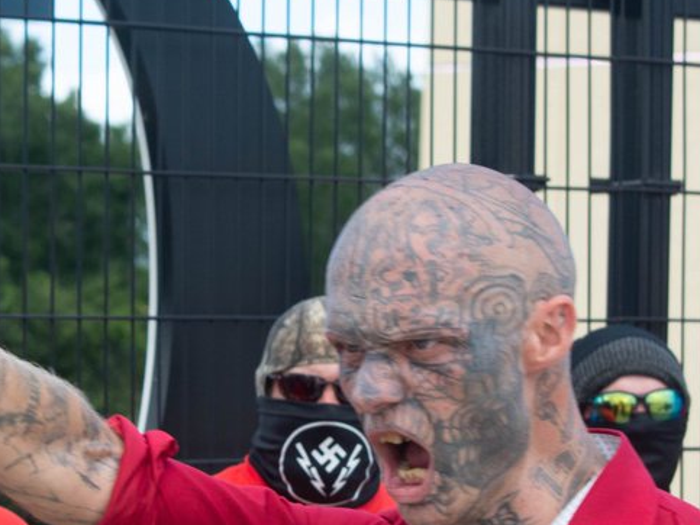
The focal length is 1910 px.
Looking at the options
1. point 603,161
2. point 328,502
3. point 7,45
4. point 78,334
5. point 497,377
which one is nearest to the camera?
point 497,377

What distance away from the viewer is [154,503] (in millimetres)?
2304

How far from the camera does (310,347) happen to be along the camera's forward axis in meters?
4.16

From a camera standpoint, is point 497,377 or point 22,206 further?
point 22,206

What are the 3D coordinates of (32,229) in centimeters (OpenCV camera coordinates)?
(-85, -9, 513)

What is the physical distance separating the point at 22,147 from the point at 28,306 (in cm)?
40

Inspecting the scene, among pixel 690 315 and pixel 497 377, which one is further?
pixel 690 315

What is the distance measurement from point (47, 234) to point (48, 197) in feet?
0.44

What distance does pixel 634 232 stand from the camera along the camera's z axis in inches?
221

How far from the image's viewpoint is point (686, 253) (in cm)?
578

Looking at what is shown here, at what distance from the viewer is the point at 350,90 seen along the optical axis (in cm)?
536

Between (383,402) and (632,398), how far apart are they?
2078 millimetres

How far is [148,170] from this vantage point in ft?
16.1

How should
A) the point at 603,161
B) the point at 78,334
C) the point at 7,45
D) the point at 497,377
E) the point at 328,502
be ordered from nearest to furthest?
the point at 497,377 < the point at 328,502 < the point at 78,334 < the point at 603,161 < the point at 7,45

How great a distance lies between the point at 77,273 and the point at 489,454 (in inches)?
108

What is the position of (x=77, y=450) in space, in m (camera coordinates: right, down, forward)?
(-0.32, 0.22, 2.24)

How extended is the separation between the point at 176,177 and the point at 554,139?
1.36 metres

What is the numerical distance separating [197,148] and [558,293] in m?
2.84

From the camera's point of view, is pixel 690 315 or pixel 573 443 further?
pixel 690 315

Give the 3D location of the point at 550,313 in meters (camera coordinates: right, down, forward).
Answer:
(0.24, 0.06, 2.28)

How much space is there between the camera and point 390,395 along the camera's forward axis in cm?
221

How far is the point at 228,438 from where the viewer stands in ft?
16.6

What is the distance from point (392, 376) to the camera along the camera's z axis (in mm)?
2231
